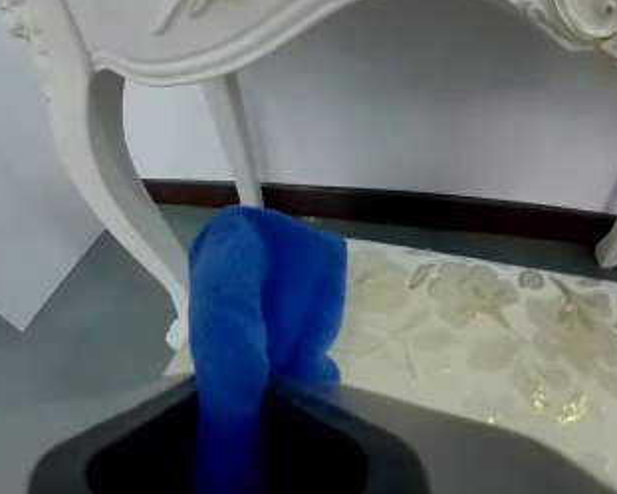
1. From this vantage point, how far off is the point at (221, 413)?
87 mm
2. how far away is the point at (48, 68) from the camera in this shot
176 mm
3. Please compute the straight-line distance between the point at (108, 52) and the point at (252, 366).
236 mm
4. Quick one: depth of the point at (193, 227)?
822 mm
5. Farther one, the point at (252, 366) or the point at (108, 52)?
the point at (108, 52)
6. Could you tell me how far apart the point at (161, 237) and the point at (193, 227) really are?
488 mm
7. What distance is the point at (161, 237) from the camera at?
358 mm
